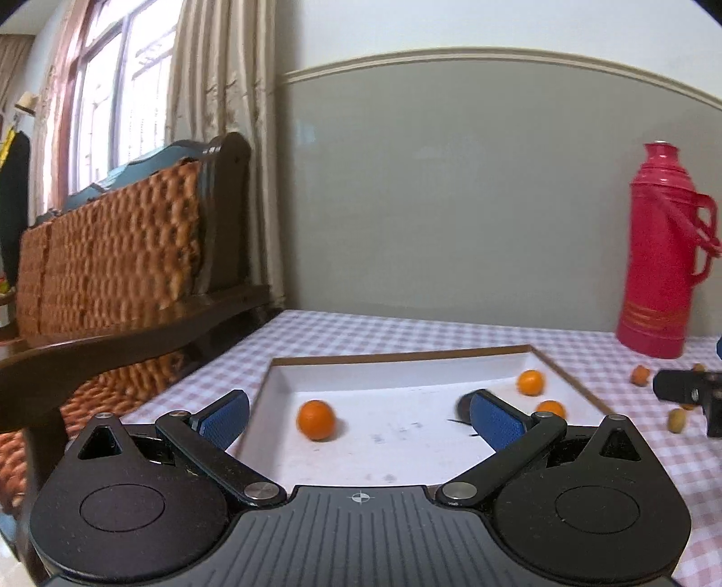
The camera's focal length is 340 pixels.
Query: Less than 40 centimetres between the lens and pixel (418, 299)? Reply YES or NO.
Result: NO.
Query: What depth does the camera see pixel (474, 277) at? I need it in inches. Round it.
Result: 24 inches.
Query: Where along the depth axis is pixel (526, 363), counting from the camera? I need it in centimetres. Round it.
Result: 39 centimetres.
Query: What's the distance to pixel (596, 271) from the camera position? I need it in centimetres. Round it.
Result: 52 centimetres.
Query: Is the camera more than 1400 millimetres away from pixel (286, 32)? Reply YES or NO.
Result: NO.
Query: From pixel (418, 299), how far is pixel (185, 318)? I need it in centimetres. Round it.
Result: 43 centimetres.
